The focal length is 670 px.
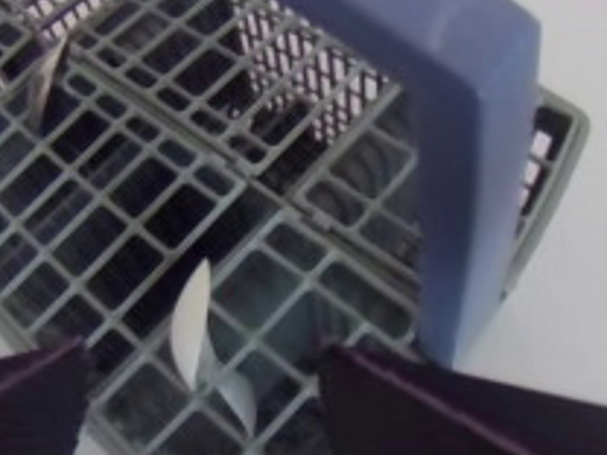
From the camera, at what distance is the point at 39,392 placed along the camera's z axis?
9.4 cm

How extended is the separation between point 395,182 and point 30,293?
0.326 feet

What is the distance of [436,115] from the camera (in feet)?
0.268

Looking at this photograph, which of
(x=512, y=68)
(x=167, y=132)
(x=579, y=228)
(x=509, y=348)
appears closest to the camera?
(x=512, y=68)

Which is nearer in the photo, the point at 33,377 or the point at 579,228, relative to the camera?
the point at 33,377

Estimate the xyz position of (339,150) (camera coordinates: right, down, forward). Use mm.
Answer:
(10, -20, 174)

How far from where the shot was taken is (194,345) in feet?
0.414

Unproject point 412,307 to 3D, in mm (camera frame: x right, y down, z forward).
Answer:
(25, 18, 150)

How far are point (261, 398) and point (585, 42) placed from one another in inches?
11.38

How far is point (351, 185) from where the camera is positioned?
0.555 feet

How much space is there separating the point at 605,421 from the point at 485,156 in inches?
1.44

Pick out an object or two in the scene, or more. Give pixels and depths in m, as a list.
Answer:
- white-handled utensil [194,328]: 0.127 m

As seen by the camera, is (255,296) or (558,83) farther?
(558,83)

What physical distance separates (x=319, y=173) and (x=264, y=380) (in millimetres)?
54

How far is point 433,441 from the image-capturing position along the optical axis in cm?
8.5

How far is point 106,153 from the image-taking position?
0.184 meters

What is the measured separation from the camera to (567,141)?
0.554ft

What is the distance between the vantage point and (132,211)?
0.175m
